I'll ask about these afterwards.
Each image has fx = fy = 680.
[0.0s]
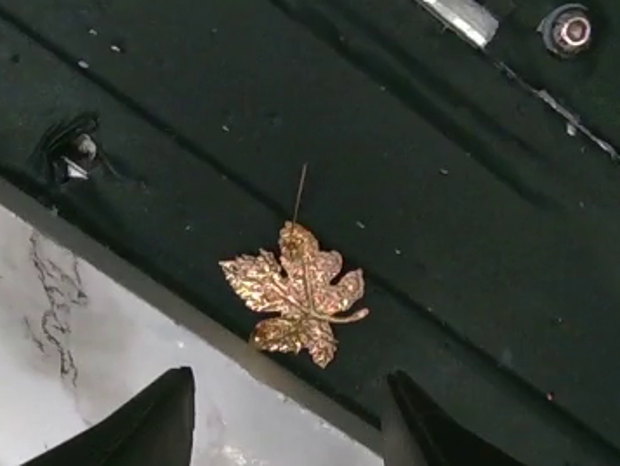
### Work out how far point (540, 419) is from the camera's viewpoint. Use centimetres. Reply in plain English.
Point (540, 419) appears at a camera distance of 19.5 cm.

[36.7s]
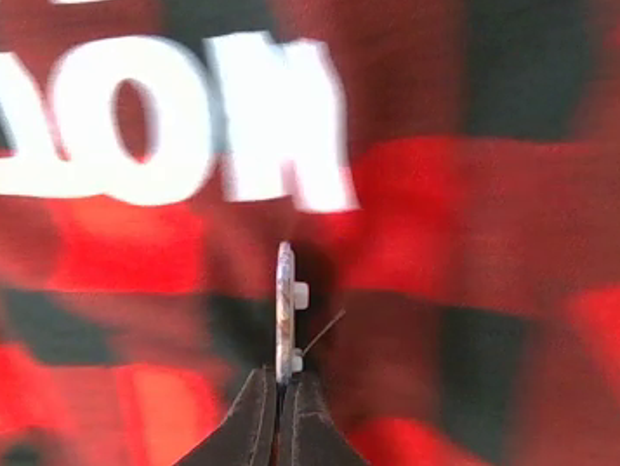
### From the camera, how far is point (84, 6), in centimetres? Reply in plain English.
Measured from the camera, point (84, 6) is 15.7 cm away.

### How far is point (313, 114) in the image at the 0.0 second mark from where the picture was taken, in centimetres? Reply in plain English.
The distance between the camera and point (313, 114) in the image at the 0.0 second mark comes out to 16.9 cm.

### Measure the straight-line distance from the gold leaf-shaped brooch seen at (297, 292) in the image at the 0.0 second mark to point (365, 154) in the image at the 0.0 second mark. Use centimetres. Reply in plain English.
The gold leaf-shaped brooch seen at (297, 292) in the image at the 0.0 second mark and point (365, 154) in the image at the 0.0 second mark are 4.0 cm apart.

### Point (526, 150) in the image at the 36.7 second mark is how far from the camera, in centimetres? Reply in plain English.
The depth of point (526, 150) in the image at the 36.7 second mark is 12.7 cm.

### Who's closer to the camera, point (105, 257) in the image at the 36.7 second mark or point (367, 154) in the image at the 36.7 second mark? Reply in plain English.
Comparing point (105, 257) in the image at the 36.7 second mark and point (367, 154) in the image at the 36.7 second mark, the smaller distance from the camera belongs to point (367, 154) in the image at the 36.7 second mark.

